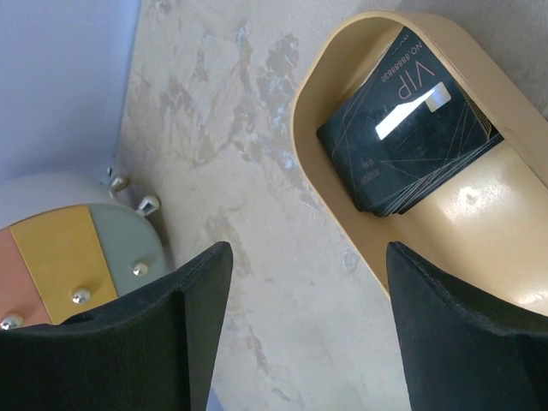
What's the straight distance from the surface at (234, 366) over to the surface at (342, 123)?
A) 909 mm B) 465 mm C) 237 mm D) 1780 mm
B
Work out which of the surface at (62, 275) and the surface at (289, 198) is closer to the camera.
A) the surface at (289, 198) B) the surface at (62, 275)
A
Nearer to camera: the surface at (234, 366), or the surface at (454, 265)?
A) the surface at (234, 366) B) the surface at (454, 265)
B
